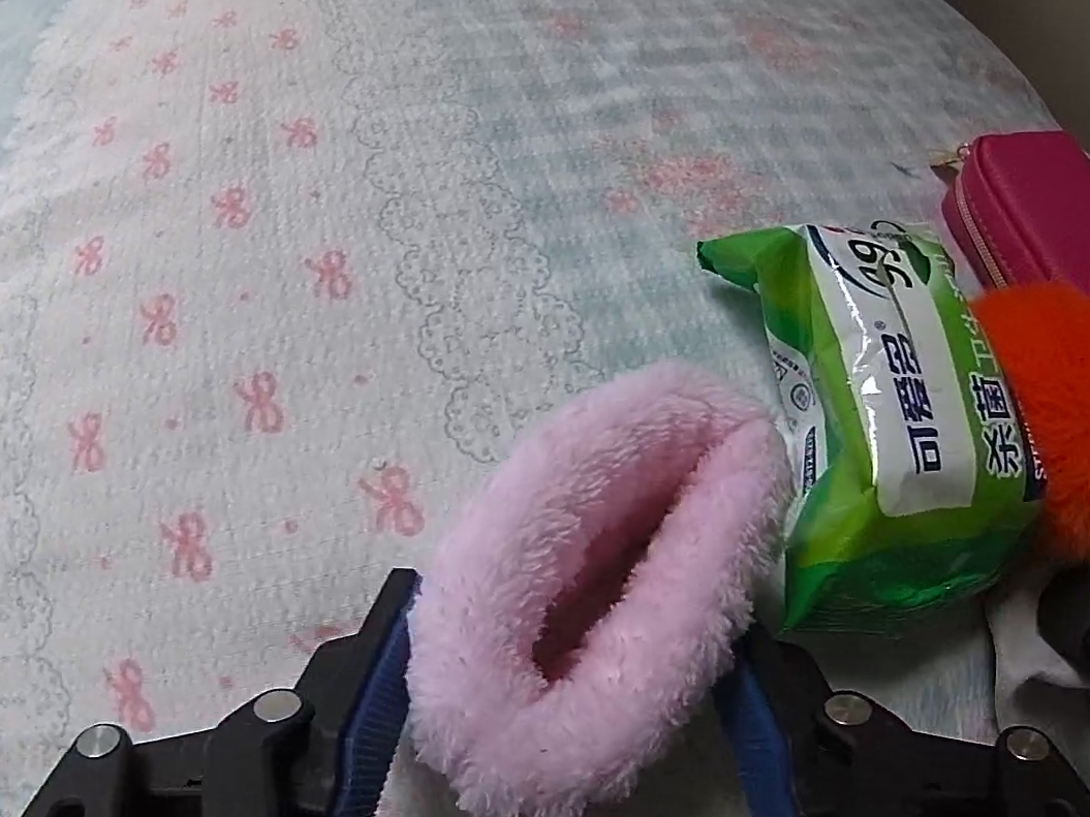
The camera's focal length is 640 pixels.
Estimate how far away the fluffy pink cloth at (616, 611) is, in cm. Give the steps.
Real size ≈ 4.4 cm
Opposite edges: (475, 499), (710, 685)
Apparent size = √((710 − 475)² + (685 − 499)²) = 300 px
Depth = focal length × real size ÷ apparent size = 640 × 4.4 ÷ 300 = 9.4 cm
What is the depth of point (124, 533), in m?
0.116
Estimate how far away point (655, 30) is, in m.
0.220
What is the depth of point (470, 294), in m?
0.153
